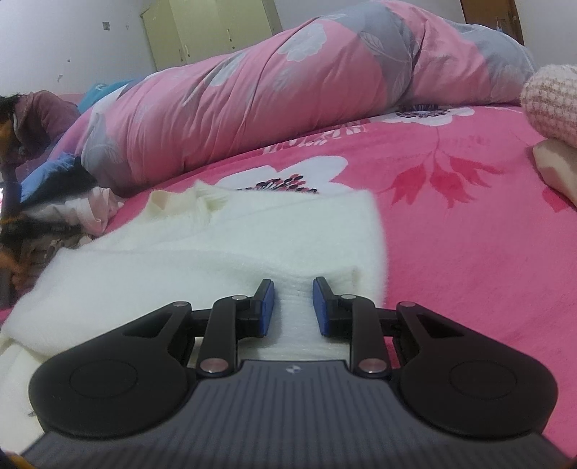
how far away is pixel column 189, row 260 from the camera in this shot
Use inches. 6.4 in
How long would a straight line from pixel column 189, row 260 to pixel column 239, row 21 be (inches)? 81.6 in
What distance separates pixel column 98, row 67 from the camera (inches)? 49.5 in
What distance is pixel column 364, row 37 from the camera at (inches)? 15.4 in
